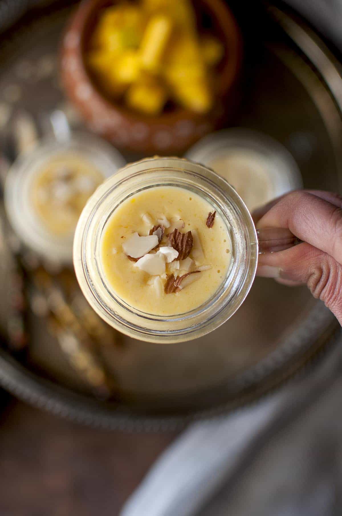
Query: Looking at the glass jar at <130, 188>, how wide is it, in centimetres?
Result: 7.7
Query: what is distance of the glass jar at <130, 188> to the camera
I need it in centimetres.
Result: 29.1
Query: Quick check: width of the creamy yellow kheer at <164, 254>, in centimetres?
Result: 5.4
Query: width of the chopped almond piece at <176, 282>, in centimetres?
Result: 0.7
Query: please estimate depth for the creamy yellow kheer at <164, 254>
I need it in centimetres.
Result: 26.9
